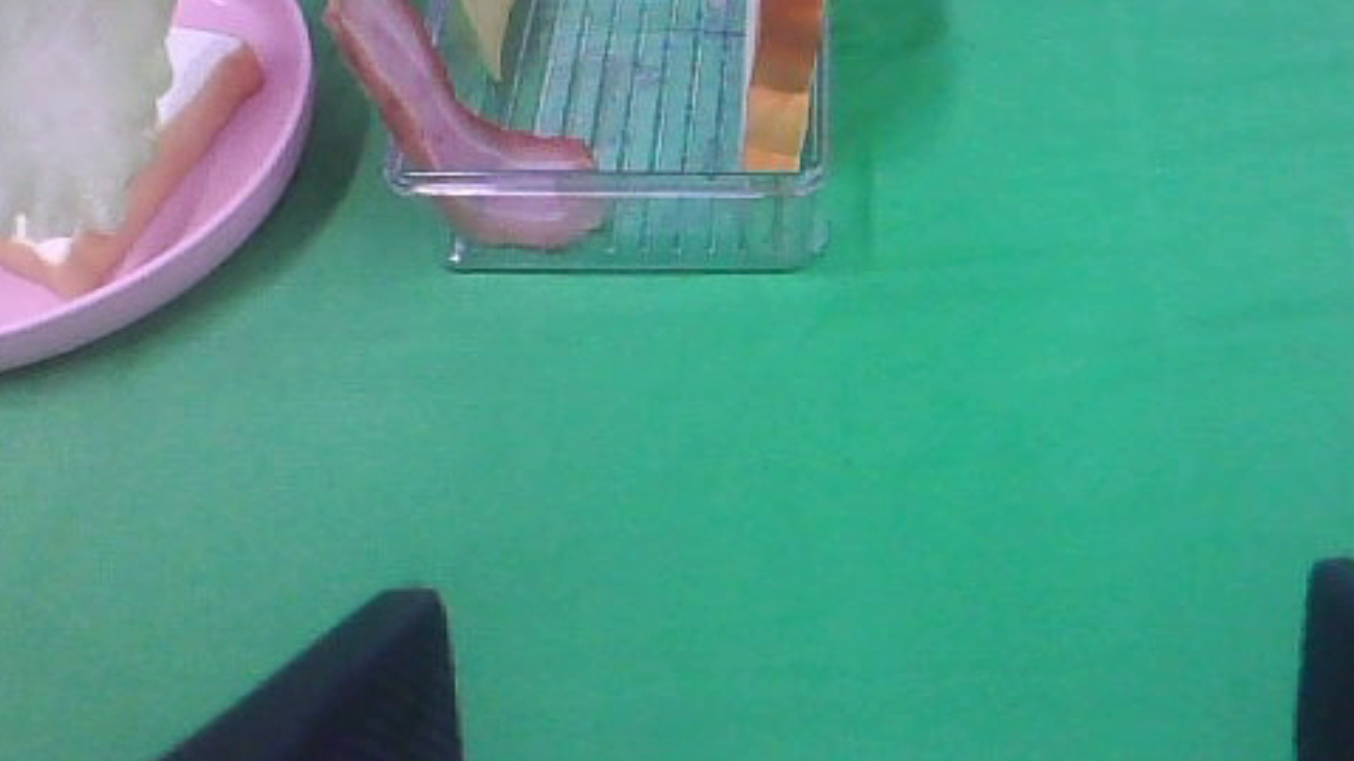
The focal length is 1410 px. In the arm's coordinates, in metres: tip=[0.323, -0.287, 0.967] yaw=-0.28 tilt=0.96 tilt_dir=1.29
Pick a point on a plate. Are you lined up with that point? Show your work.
Plate: at (9, 321)
Where the gripper would land, going straight down: below the picture
Gap right in the picture ≈ -0.252 m
Gap up in the picture ≈ 0.201 m
Picture right, in the arm's axes = (cos(yaw), sin(yaw)) = (cos(-0.28), sin(-0.28)) = (0.961, -0.276)
Picture up, in the arm's axes = (-sin(yaw), cos(yaw)) = (0.276, 0.961)
Move = gap right * picture right + gap up * picture up = -0.252 * (0.961, -0.276) + 0.201 * (0.276, 0.961) = (-0.187, 0.263) m
Goal = tip + move = (0.323, -0.287) + (-0.187, 0.263) = (0.136, -0.024) m
Length of the move = sqrt((-0.187)^2 + 0.263^2) = 0.323 m
Lined up (within 0.02 m)? 0.323 >= 0.02, so no
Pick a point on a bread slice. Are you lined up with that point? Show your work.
Bread slice: at (219, 72)
Where the gripper would land, going straight down: below the picture
Gap right in the picture ≈ -0.211 m
Gap up in the picture ≈ 0.298 m
Picture right, in the arm's axes = (cos(yaw), sin(yaw)) = (cos(-0.28), sin(-0.28)) = (0.961, -0.276)
Picture up, in the arm's axes = (-sin(yaw), cos(yaw)) = (0.276, 0.961)
Move = gap right * picture right + gap up * picture up = -0.211 * (0.961, -0.276) + 0.298 * (0.276, 0.961) = (-0.121, 0.345) m
Goal = tip + move = (0.323, -0.287) + (-0.121, 0.345) = (0.202, 0.058) m
Length of the move = sqrt((-0.121)^2 + 0.345^2) = 0.366 m
Lined up (within 0.02 m)? 0.366 >= 0.02, so no
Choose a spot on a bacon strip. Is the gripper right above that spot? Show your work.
Bacon strip: at (445, 137)
Where the gripper would land, going straight down: below the picture
Gap right in the picture ≈ -0.123 m
Gap up in the picture ≈ 0.252 m
Picture right, in the arm's axes = (cos(yaw), sin(yaw)) = (cos(-0.28), sin(-0.28)) = (0.961, -0.276)
Picture up, in the arm's axes = (-sin(yaw), cos(yaw)) = (0.276, 0.961)
Move = gap right * picture right + gap up * picture up = -0.123 * (0.961, -0.276) + 0.252 * (0.276, 0.961) = (-0.049, 0.276) m
Goal = tip + move = (0.323, -0.287) + (-0.049, 0.276) = (0.274, -0.011) m
Length of the move = sqrt((-0.049)^2 + 0.276^2) = 0.280 m
Lined up (within 0.02 m)? 0.280 >= 0.02, so no
